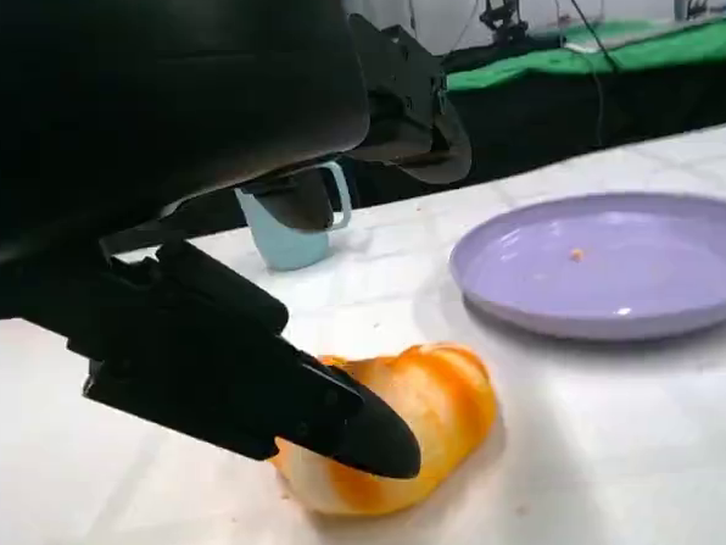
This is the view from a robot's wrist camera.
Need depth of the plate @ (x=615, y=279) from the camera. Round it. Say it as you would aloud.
thirty-one centimetres

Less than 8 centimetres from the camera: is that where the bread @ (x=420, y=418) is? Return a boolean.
false

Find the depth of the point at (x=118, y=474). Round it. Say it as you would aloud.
twenty-five centimetres

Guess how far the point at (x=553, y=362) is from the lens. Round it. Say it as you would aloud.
twenty-five centimetres

